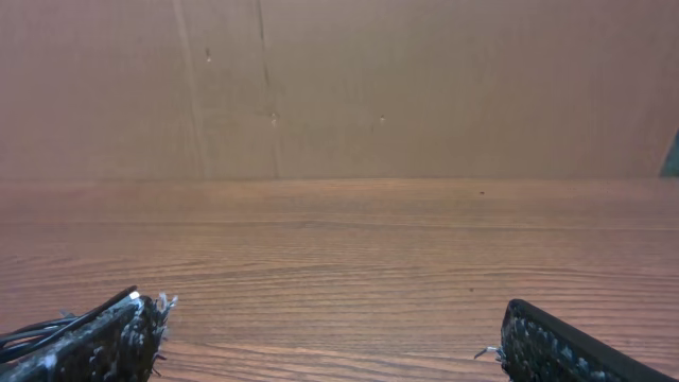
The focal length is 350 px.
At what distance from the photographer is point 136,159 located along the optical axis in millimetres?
674

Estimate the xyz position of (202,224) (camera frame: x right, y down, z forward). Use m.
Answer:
(-0.205, 0.053, 0.526)

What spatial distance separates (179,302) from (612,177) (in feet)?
2.280

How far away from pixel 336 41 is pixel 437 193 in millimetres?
296

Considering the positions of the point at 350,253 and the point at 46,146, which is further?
the point at 46,146

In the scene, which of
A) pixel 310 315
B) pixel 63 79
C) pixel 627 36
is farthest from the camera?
pixel 63 79

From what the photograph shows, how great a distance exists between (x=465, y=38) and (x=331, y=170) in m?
0.309

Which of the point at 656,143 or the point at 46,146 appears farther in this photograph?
the point at 46,146

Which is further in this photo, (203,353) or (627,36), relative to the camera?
(627,36)

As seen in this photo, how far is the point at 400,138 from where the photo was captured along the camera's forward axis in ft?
1.986

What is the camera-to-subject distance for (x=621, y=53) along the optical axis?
0.516 meters

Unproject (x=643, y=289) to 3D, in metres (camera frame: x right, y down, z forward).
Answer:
(0.312, 0.101, 0.347)

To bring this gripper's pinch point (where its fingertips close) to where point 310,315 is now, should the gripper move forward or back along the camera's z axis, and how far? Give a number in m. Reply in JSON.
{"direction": "forward", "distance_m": 0.248}

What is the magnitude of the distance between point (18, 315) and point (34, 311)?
0.013 metres

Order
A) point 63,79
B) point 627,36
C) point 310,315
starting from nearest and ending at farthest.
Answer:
point 310,315
point 627,36
point 63,79

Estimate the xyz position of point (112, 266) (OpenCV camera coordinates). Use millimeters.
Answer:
(-286, 99, 438)

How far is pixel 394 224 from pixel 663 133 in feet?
1.568

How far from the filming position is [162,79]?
602 millimetres

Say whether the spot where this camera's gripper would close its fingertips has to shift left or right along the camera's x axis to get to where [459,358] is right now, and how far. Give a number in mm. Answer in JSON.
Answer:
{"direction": "right", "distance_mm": 105}

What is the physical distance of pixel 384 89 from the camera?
1.880ft

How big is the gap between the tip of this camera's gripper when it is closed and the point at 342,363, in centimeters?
22.7

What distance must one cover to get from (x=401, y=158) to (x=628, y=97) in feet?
1.203

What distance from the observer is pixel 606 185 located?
22.13 inches

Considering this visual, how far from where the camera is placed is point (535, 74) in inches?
21.25

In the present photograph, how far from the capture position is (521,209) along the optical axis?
50.7 cm

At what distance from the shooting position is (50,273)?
434 millimetres

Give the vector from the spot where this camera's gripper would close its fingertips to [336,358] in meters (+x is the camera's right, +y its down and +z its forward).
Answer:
(0.001, 0.111, 0.201)
